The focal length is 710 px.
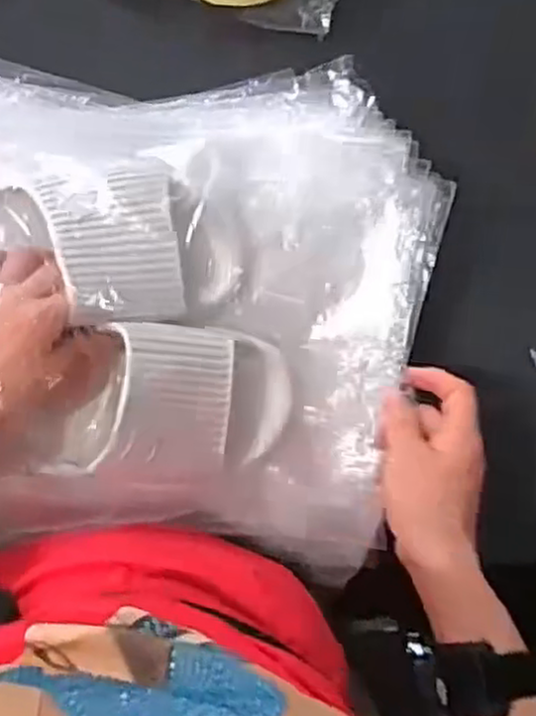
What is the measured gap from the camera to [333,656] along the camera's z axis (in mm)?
474

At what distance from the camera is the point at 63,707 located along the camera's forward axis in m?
0.21

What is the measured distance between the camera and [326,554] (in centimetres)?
53.9

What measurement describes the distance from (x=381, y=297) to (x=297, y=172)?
106 millimetres

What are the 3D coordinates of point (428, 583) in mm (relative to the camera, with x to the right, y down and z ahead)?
(83, 125, 450)

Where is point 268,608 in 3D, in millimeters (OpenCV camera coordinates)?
(-6, 141, 434)

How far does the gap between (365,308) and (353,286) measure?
1.8cm

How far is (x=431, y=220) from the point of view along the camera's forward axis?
520 millimetres

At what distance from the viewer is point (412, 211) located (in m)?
0.52

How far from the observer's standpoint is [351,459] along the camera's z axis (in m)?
0.53

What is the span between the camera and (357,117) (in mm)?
506

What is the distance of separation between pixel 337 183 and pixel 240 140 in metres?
0.07

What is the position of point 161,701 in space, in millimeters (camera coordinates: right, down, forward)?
(-35, 102, 223)

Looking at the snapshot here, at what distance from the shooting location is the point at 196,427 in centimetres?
46.5

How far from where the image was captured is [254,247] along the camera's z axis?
512 millimetres
